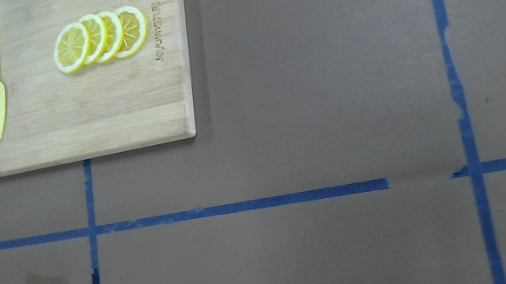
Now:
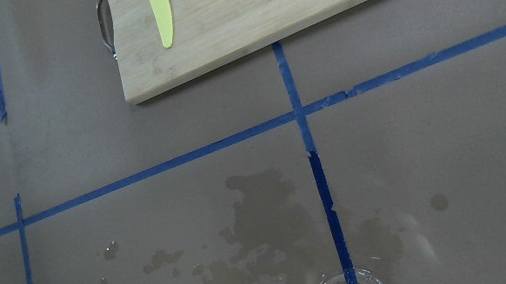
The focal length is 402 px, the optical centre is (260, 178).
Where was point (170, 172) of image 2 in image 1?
out of view
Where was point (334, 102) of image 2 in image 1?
[119, 230]
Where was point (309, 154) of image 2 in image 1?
[93, 271]
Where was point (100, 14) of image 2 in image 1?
out of view
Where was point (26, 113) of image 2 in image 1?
out of view
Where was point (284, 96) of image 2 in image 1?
[84, 212]
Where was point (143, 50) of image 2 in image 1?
out of view
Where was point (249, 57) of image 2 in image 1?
[64, 166]
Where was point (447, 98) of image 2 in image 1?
[201, 252]
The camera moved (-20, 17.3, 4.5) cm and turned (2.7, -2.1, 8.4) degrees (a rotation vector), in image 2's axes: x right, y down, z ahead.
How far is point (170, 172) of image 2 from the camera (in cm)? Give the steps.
Same point in image 1: out of view, so can't triangulate
Depth: about 45.8 cm
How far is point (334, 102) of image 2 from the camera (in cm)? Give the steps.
Same point in image 1: (119, 230)
Lens distortion: small
Corrected for the turn = (119, 230) rotated by (-2.7, 2.1, -8.4) degrees = (145, 268)
Parallax in x = 145 - 334 = -189 px
Pixels from centre = 145 - 260 = -115 px
Depth = (focal length * move right - pixels from centre * move ahead) / parallax = (402 * (-20) - (-115) * 4.5) / (-189) = (-8040 - (-517.5)) / (-189) = -7522.5 / (-189) = 39.8 cm
